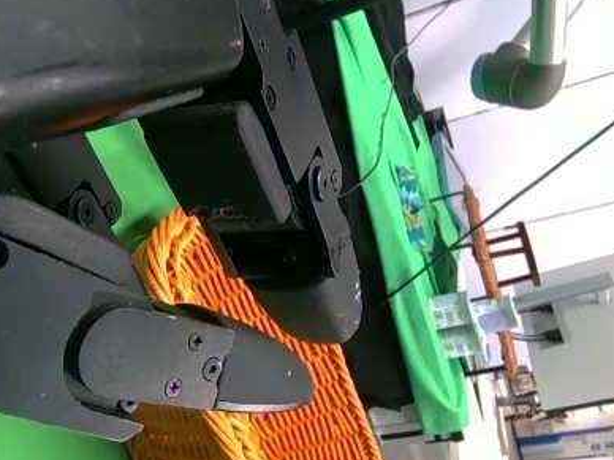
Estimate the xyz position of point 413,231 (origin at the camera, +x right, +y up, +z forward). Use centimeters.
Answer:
(15.9, -0.3, 95.6)

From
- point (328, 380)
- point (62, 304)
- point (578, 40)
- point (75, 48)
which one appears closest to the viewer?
point (75, 48)

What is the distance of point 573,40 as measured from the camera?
73.21 inches

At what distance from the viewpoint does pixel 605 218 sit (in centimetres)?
199.2

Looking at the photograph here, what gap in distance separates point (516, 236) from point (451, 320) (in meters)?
0.32

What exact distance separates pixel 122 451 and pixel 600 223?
1950mm

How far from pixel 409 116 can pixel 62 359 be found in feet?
3.89

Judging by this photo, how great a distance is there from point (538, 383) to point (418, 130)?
584 mm

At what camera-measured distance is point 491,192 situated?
6.816ft

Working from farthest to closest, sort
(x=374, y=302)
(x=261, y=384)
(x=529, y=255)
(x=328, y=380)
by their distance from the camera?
(x=529, y=255) → (x=374, y=302) → (x=328, y=380) → (x=261, y=384)

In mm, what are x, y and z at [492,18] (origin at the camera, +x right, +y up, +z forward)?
(522, 598, 1811)

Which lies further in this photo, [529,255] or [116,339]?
[529,255]

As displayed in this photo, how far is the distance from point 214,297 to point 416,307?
0.55 metres

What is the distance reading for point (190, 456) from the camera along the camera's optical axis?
0.30 meters

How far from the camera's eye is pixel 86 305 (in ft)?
0.32

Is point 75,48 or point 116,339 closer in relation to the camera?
point 75,48

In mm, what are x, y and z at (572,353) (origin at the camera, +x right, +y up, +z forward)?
(553, -259, 1341)

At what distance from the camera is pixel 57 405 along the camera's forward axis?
0.09 metres

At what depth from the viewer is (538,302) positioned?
152.5cm

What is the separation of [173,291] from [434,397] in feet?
2.46

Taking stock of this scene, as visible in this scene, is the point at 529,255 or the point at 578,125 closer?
the point at 529,255

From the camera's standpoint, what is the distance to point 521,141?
6.579 feet

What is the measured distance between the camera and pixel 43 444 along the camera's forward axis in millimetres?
285
